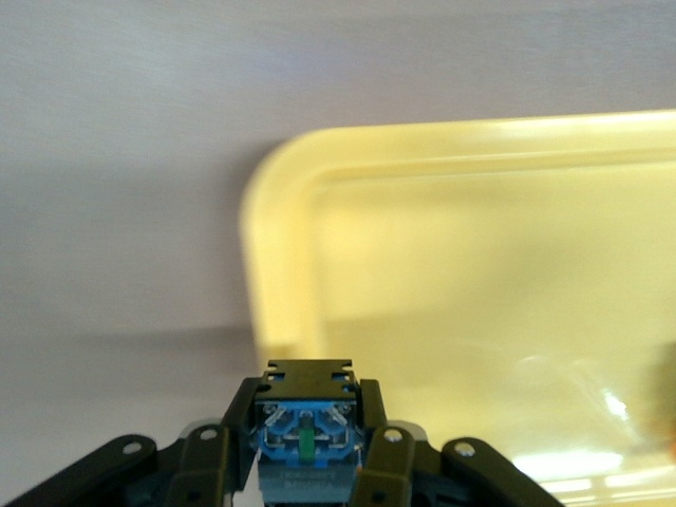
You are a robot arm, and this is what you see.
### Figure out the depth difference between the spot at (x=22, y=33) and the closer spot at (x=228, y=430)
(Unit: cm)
3.5 cm

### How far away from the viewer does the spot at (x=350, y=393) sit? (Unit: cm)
13.8 cm

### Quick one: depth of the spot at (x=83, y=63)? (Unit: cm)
16.1 cm

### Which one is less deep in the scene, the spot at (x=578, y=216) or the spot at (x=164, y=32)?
the spot at (x=164, y=32)

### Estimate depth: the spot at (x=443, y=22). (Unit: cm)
16.5 cm

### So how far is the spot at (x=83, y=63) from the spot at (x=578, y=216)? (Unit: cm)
22.7 cm

